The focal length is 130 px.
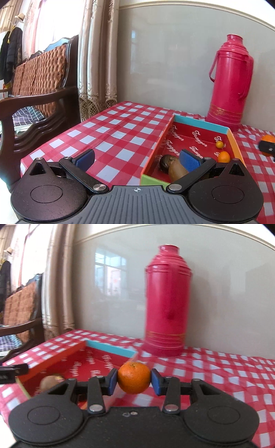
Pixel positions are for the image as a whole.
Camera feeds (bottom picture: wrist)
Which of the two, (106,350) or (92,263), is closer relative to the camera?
(106,350)

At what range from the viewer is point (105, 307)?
0.608 m

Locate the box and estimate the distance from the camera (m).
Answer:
(110, 349), 0.335 m

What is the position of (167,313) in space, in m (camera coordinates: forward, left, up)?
(0.339, -0.092, 0.075)

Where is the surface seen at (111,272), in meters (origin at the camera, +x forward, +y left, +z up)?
(0.539, 0.107, 0.320)

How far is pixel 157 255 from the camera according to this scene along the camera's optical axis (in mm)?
332

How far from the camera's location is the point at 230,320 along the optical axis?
39.6 centimetres

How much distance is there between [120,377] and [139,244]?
563 millimetres

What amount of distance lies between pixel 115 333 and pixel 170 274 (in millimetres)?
415

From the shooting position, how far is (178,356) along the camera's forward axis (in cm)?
39.7

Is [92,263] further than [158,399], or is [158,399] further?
[92,263]

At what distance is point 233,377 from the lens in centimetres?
26.4

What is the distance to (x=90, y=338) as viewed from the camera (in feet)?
1.748

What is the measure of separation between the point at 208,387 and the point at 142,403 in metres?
0.176

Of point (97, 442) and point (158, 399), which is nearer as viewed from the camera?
point (97, 442)

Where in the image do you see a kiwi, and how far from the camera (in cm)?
(49,381), 19.5 cm

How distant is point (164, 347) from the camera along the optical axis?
384mm

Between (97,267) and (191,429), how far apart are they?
694 mm

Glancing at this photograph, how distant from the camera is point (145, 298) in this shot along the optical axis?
1.690ft
